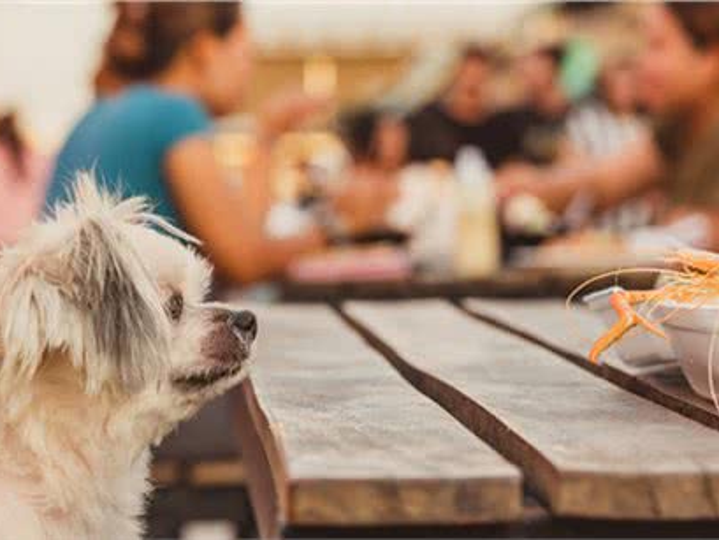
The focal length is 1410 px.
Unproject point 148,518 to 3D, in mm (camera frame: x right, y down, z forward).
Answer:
(-552, 649, 3718)

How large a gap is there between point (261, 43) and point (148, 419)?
1021 centimetres

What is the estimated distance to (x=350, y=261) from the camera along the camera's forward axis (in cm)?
441

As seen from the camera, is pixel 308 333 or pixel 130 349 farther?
pixel 308 333

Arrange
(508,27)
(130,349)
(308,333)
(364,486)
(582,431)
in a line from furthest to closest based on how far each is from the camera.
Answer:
(508,27), (308,333), (130,349), (582,431), (364,486)

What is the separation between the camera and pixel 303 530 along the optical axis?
1.30 m

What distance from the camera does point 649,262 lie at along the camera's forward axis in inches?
153

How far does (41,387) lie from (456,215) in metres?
3.05

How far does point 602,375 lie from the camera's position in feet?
6.63

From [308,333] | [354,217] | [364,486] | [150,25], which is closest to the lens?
[364,486]

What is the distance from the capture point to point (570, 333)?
2566 mm

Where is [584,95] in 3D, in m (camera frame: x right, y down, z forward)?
(1.28, -0.99, 7.99)

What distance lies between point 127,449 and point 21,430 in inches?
6.3

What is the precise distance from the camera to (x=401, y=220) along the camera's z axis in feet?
17.7

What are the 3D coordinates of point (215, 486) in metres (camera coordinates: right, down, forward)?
(-0.38, 0.57, 3.77)

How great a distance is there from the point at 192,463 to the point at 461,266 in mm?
1429

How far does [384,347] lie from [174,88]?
170 centimetres

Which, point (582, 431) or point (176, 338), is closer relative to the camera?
point (582, 431)

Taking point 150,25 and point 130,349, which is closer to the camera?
point 130,349

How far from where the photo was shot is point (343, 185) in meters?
6.41

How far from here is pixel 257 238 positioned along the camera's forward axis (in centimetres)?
363

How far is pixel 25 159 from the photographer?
8982 mm

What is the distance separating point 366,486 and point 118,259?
67cm
